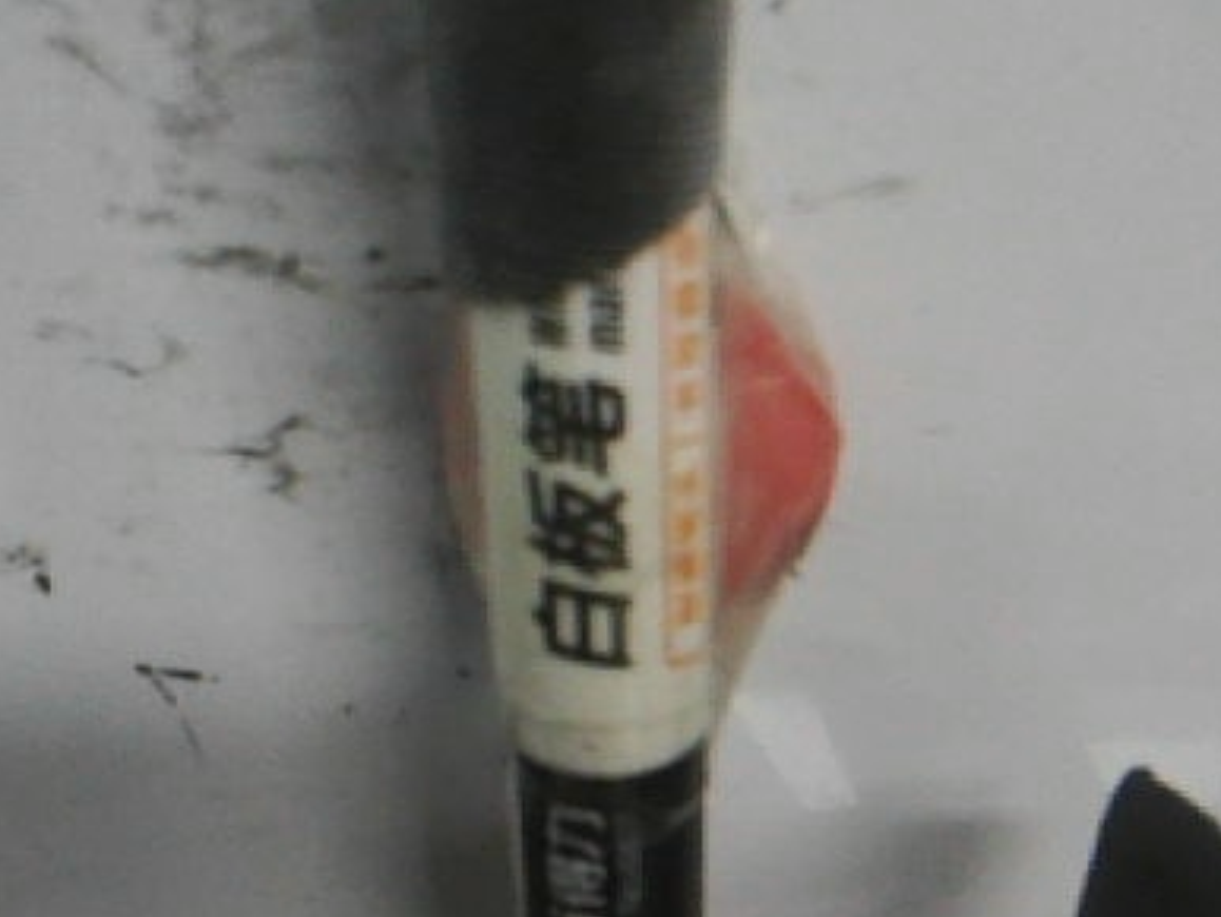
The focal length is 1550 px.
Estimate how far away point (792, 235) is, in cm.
11.6
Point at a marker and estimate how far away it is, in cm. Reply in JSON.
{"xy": [599, 425], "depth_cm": 9.3}
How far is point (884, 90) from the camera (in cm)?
11.2
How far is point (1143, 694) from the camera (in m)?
0.136
